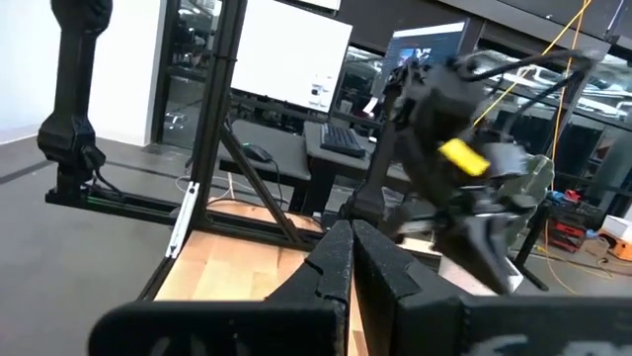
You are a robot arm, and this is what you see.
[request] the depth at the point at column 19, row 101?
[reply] 3.0 meters
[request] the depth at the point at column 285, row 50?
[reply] 3.3 meters
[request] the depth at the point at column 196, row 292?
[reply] 0.5 meters
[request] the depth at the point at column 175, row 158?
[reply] 3.6 meters
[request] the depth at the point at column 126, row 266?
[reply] 1.8 meters
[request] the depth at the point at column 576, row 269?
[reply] 3.7 meters
